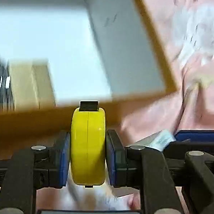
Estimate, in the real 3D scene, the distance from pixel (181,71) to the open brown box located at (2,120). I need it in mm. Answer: 312 mm
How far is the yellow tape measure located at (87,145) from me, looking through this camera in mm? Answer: 130 mm
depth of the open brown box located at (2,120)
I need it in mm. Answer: 181 mm
